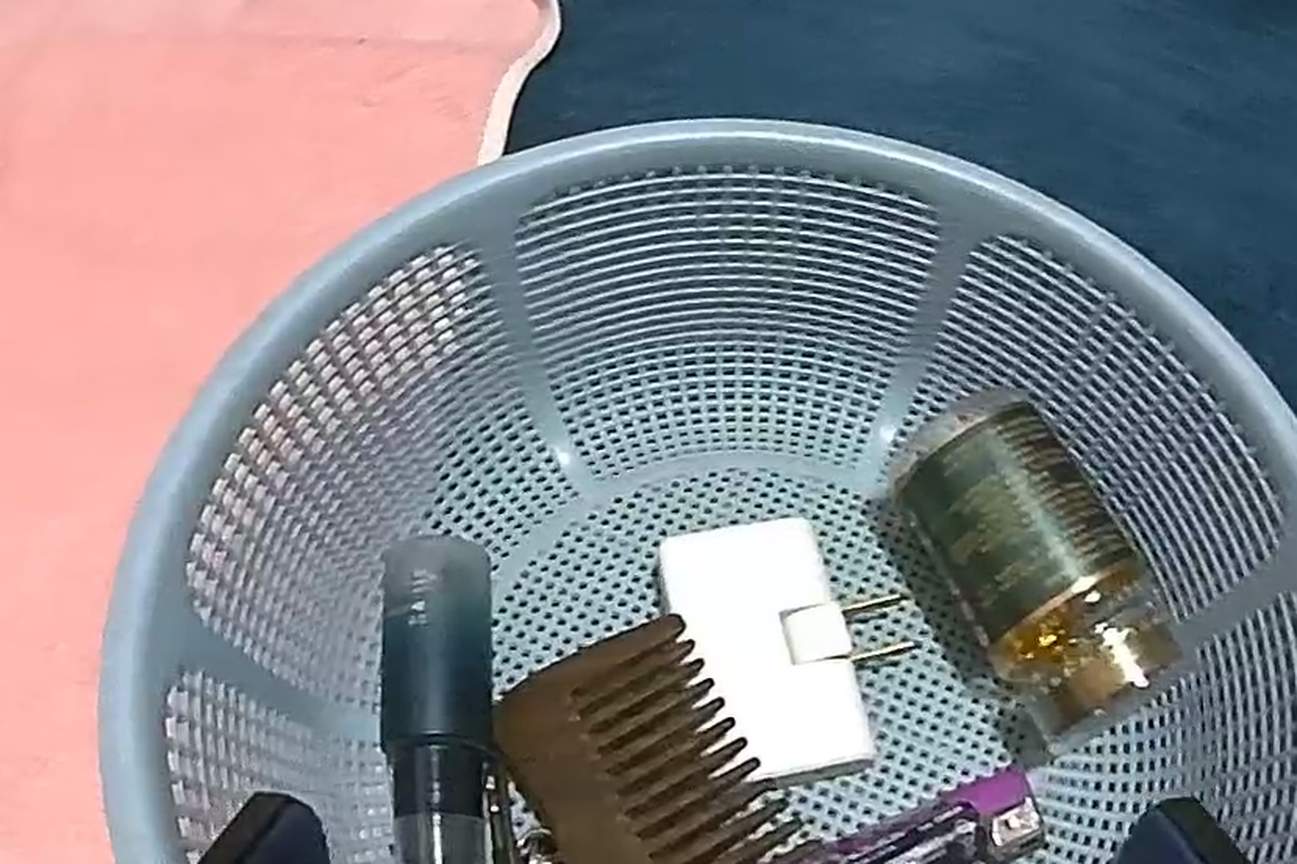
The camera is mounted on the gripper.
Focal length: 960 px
If the gold-capped green bottle @ (x=1032, y=571) were picked up and set down at the dark blue tube @ (x=441, y=727), it would have traveled across the image to the left.
Horizontally in the image, the pale blue basket @ (x=305, y=367) is, relative to the wooden comb @ (x=680, y=821), to the left.
The position of the gold-capped green bottle @ (x=1032, y=571), relative to the white plug adapter @ (x=766, y=649) in the camera's left/right, up/down and forward/back directions, is 59 millimetres right, 18 millimetres up and 12 millimetres back.
